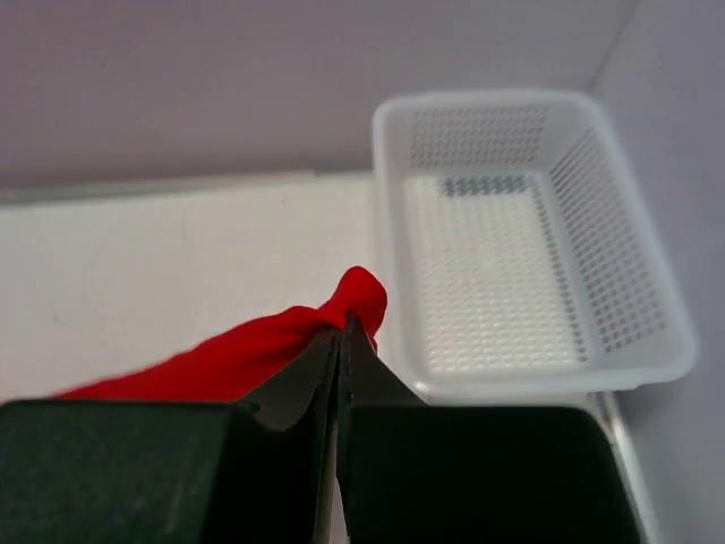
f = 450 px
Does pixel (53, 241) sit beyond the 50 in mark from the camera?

no

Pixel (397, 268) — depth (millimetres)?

Depth: 441 mm.

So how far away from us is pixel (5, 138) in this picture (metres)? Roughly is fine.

That's 0.53 m.

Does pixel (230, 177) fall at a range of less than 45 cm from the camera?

no

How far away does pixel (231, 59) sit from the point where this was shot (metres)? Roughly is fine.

It's about 0.47 m away.

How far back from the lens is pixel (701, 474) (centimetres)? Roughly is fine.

40 cm.

